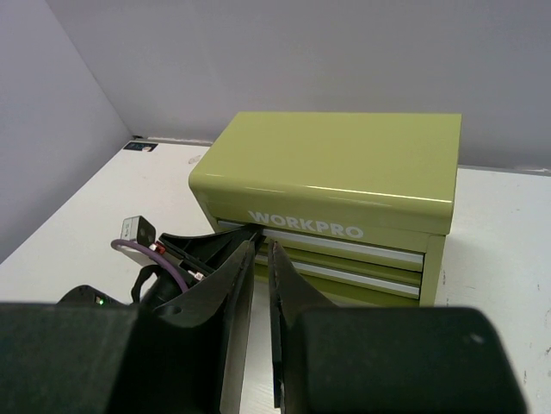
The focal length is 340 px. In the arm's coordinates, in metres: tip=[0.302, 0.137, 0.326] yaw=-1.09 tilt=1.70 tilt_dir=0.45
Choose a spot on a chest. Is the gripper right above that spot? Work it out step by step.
Chest: at (344, 172)
Where the gripper would land: below the picture
Offset right in the picture ≈ 0.050 m
Offset up in the picture ≈ 0.170 m
Picture right, in the arm's axes = (cos(yaw), sin(yaw)) = (cos(-1.09), sin(-1.09)) = (0.462, -0.887)
Picture up, in the arm's axes = (-sin(yaw), cos(yaw)) = (0.887, 0.462)
Move = offset right * picture right + offset up * picture up = 0.050 * (0.462, -0.887) + 0.170 * (0.887, 0.462) = (0.174, 0.034) m
Goal = tip + move = (0.302, 0.137) + (0.174, 0.034) = (0.476, 0.171) m
Length of the move = sqrt(0.174^2 + 0.034^2) = 0.177 m
Lined up (within 0.02 m)? 0.177 >= 0.02, so no
